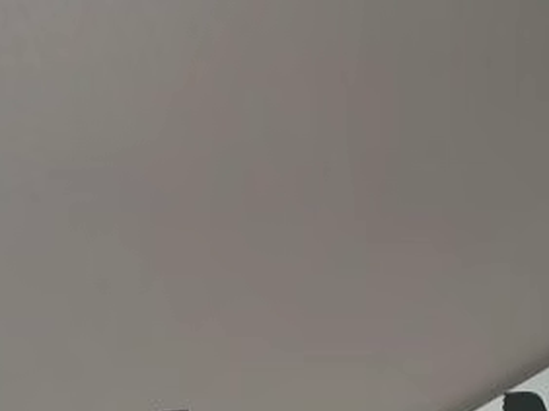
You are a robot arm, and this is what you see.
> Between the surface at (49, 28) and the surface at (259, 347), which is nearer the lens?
the surface at (49, 28)
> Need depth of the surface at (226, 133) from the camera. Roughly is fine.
about 41 cm
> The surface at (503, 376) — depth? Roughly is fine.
about 52 cm
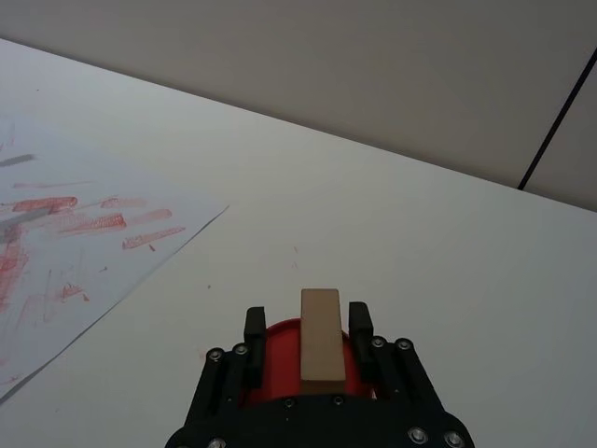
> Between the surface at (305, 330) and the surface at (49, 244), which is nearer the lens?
the surface at (305, 330)
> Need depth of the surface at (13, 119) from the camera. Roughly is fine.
about 36 cm
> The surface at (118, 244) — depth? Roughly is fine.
about 25 cm
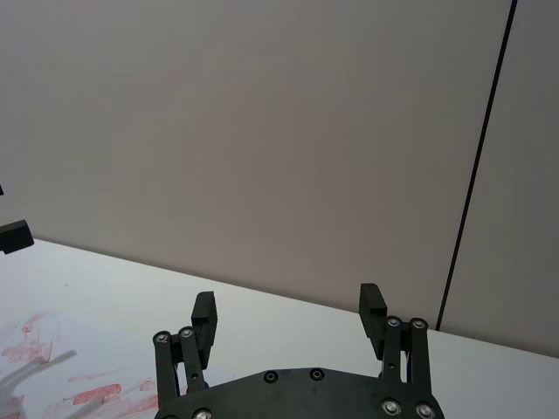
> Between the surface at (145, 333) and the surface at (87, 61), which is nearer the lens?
the surface at (145, 333)
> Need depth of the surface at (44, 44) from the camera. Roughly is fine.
about 51 cm
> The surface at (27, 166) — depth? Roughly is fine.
about 59 cm
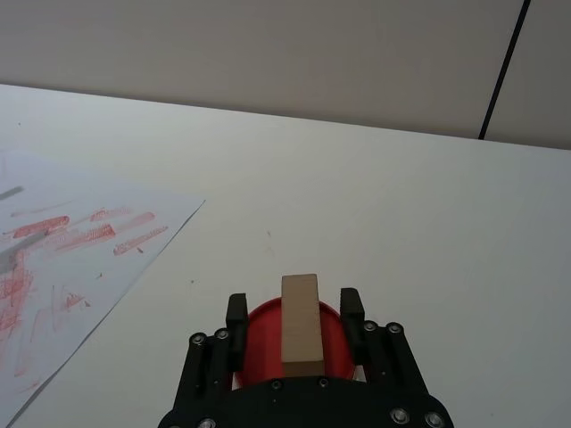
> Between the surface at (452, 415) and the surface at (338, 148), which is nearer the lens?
the surface at (452, 415)
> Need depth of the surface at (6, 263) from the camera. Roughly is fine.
about 26 cm
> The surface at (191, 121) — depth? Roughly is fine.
about 40 cm
